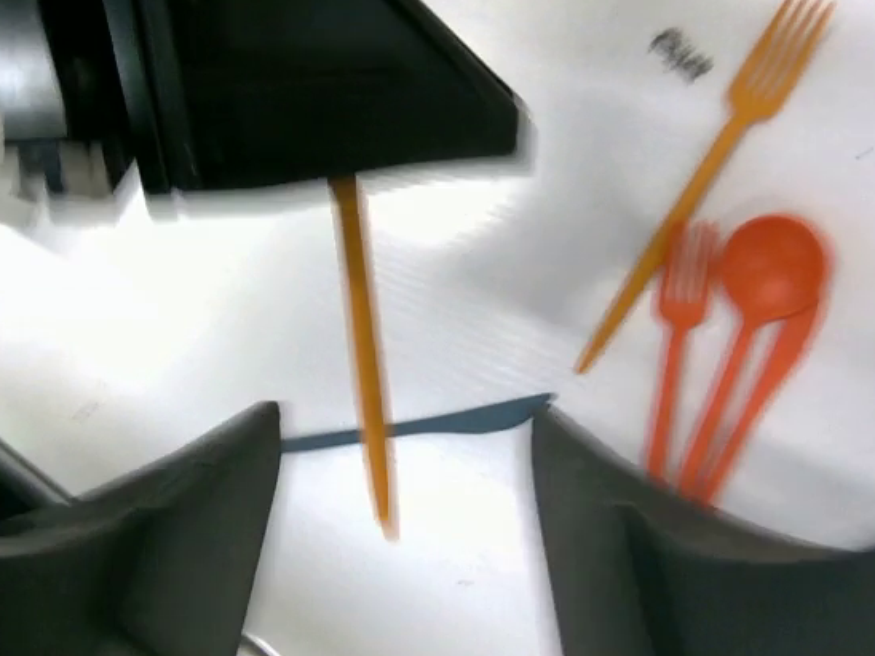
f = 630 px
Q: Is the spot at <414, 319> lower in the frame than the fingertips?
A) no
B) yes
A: A
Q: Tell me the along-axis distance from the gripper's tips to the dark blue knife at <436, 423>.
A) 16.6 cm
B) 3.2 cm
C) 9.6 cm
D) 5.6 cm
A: C
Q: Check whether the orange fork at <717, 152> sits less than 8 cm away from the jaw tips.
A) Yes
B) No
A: B
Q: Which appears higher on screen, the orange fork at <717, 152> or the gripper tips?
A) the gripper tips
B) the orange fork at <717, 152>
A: B
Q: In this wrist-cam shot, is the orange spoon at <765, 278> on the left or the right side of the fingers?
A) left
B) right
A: B
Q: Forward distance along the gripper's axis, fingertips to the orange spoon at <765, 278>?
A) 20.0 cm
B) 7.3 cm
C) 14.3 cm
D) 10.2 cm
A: D
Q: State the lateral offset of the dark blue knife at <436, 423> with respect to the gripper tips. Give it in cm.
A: Right 1.0 cm.
